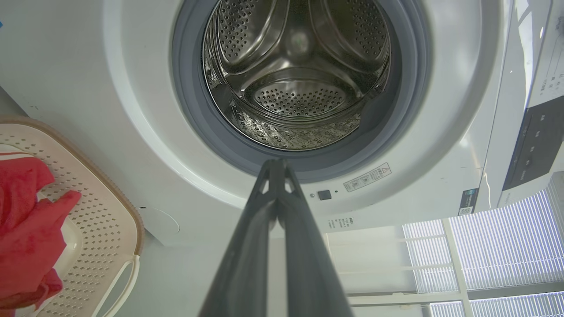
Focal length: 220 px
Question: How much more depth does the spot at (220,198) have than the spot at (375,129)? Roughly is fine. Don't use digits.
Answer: Nine centimetres

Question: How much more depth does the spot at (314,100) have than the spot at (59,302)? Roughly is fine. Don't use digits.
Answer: Forty-two centimetres

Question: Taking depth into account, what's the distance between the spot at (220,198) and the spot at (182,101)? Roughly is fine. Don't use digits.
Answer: Twenty centimetres

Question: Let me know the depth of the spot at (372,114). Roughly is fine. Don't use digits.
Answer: Thirty-six centimetres

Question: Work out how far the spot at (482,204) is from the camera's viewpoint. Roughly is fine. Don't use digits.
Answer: Thirty-seven centimetres

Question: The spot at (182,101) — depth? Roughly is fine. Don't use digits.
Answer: Thirty-four centimetres

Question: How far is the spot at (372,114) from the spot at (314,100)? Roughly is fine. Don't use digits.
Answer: Forty-one centimetres

